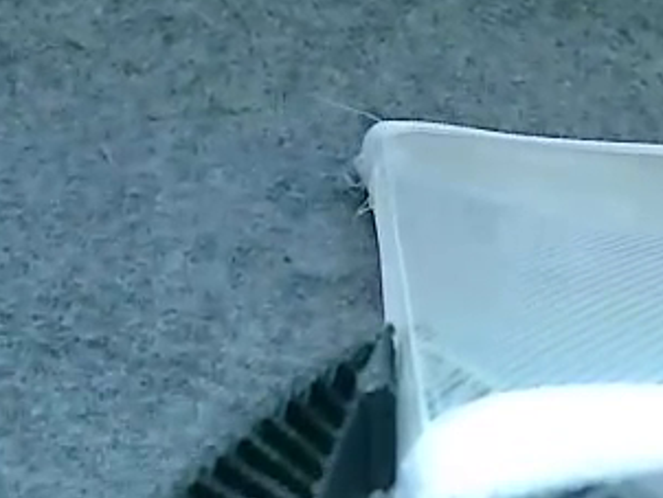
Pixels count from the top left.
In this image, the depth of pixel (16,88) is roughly 30 cm.
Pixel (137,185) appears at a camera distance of 29 cm.
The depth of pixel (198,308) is 27 cm.
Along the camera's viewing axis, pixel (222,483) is 10 cm out.
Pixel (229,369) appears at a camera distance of 27 cm.
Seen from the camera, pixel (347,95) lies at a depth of 29 cm.
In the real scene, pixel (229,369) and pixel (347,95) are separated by 9 cm, point to point.
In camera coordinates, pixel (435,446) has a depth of 10 cm.
